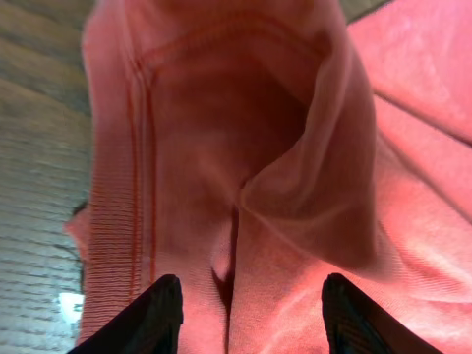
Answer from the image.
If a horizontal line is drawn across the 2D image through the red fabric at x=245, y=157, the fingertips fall below it.
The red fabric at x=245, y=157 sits 60 mm from the gripper's fingertips.
